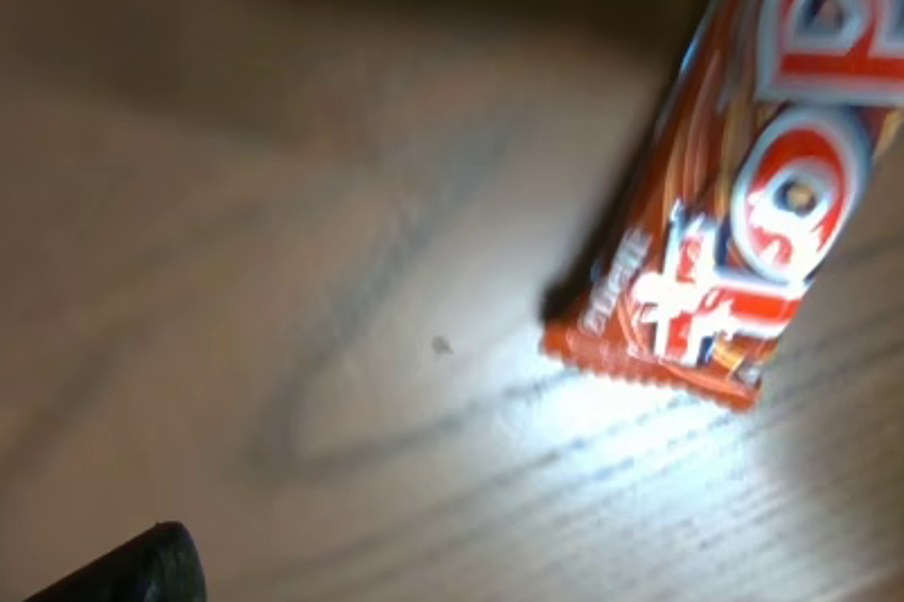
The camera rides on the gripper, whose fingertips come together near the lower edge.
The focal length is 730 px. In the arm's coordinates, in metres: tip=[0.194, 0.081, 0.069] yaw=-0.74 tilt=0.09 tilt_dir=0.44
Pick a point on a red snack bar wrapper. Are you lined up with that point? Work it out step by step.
Red snack bar wrapper: at (787, 152)
Spot straight below the gripper: (544, 335)
Gap right in the image ≈ 0.045 m
Gap up in the image ≈ 0.047 m
Image right, in the arm's axes = (cos(yaw), sin(yaw)) = (cos(-0.74), sin(-0.74)) = (0.738, -0.674)
Image up, in the arm's axes = (-sin(yaw), cos(yaw)) = (0.674, 0.738)
Move = gap right · image right + gap up · image up = 0.045 · (0.738, -0.674) + 0.047 · (0.674, 0.738) = (0.065, 0.004) m
Target = tip + move = (0.194, 0.081) + (0.065, 0.004) = (0.259, 0.085) m
Length of the move = √(0.065² + 0.004²) = 0.065 m
Lined up (within 0.02 m)? 0.065 ≥ 0.02, so no
